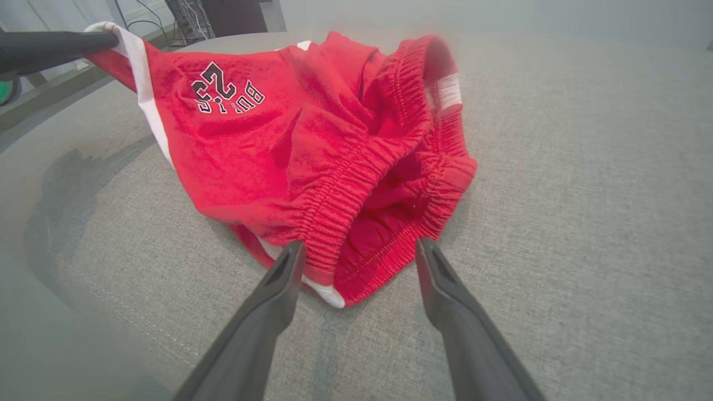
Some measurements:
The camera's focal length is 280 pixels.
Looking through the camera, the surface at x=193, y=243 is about 181 mm away.
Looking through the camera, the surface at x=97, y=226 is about 216 mm away.
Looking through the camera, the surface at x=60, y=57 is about 187 mm away.
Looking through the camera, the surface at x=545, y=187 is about 151 mm away.
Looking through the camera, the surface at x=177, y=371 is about 139 mm away.
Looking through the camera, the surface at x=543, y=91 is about 216 mm away.
